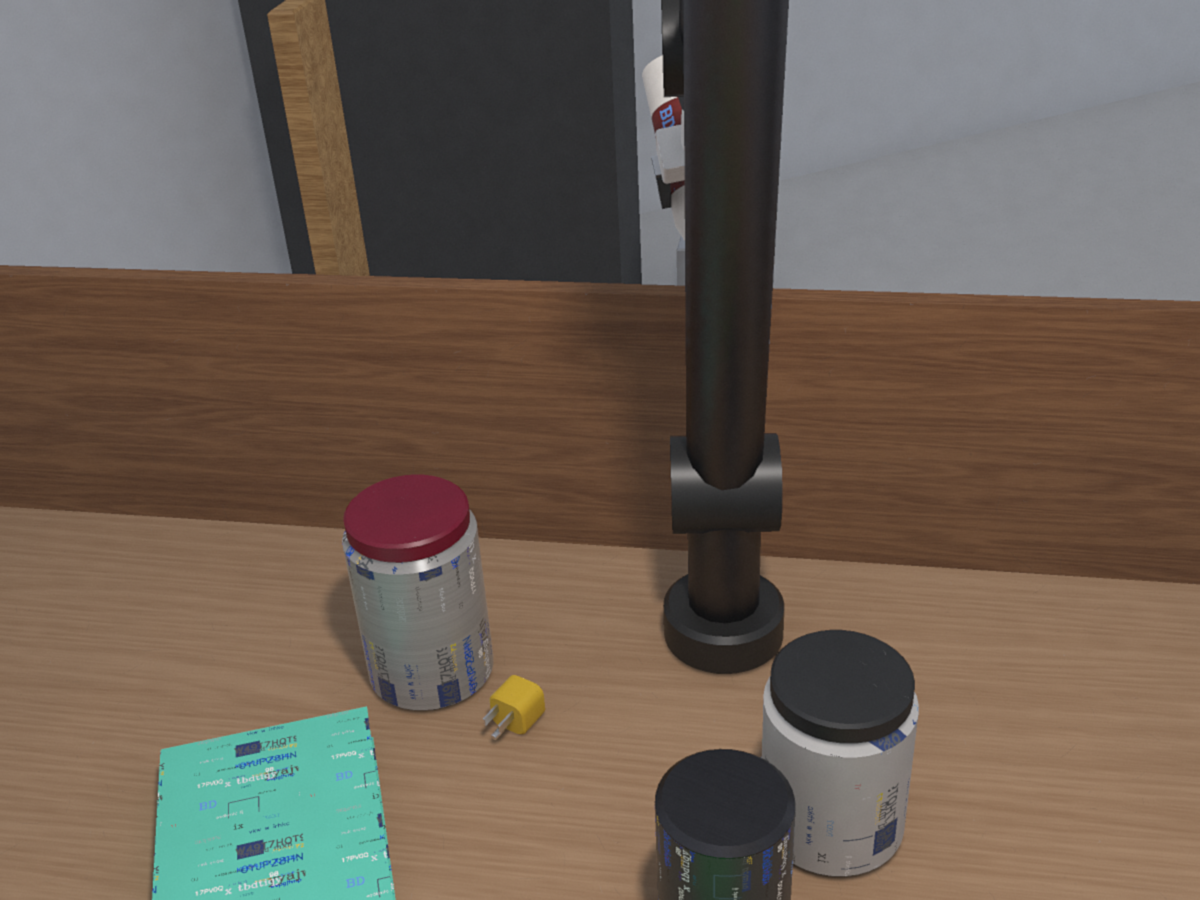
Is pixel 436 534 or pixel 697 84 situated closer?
pixel 697 84

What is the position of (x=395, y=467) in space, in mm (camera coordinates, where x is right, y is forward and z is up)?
(-199, 1242, -17)

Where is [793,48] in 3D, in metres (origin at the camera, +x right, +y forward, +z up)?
(0.562, 3.698, 1.166)

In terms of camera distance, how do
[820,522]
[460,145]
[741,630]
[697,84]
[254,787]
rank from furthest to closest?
[460,145], [820,522], [741,630], [254,787], [697,84]

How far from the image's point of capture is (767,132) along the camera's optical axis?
2.107ft

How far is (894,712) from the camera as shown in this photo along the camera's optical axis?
694 mm

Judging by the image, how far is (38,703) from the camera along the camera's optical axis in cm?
91.4

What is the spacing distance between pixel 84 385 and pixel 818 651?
83.5 centimetres

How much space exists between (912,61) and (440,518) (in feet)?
11.416

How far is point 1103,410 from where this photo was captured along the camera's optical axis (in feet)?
3.544

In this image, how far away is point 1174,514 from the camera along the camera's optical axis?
3.688 ft

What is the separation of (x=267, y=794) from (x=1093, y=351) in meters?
0.730

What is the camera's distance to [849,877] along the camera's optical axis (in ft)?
2.477

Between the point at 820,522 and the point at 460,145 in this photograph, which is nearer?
the point at 820,522

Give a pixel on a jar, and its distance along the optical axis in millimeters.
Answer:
[842,746], 696 millimeters

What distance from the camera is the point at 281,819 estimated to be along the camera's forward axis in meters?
0.775

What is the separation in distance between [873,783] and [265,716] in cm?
42.7

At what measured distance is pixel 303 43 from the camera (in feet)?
6.337
